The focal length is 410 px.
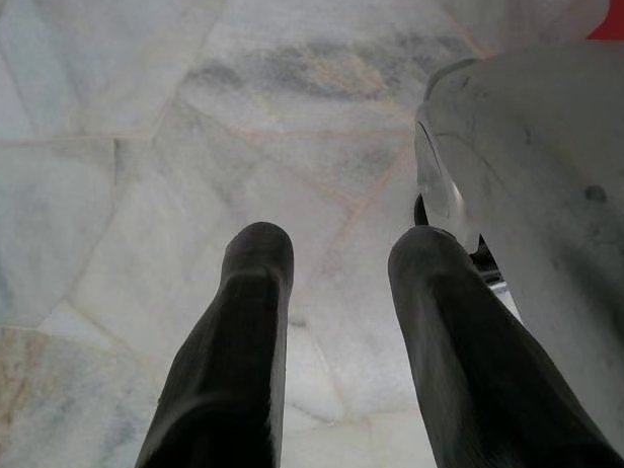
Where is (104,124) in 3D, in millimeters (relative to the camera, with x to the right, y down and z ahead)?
(-315, -166, 619)

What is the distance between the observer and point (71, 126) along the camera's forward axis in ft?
2.074

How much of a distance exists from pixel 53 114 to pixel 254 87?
0.335 meters

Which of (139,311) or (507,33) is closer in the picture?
(507,33)

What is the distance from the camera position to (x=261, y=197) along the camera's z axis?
57.9cm

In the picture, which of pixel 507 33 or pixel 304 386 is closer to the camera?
pixel 507 33

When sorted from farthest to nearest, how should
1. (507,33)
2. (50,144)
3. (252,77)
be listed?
(50,144)
(252,77)
(507,33)

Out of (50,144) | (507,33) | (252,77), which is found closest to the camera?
(507,33)

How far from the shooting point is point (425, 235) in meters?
0.093

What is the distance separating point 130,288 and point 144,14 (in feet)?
1.335

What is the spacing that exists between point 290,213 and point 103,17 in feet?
1.317

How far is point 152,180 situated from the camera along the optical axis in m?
0.613

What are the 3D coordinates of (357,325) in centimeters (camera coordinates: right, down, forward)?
(6.3, 13.0, 57.0)

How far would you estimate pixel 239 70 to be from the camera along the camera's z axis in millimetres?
565

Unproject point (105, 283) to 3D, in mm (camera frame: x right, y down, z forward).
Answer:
(-327, 79, 647)

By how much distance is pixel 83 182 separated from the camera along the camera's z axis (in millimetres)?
639

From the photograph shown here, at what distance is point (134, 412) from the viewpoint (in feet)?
2.139

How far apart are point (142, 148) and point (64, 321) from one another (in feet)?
1.043

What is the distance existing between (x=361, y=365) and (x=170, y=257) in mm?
324

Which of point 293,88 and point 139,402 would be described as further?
point 139,402

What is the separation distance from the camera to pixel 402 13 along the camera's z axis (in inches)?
20.17

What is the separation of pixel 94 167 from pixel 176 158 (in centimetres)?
14.2

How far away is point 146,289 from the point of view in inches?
24.89
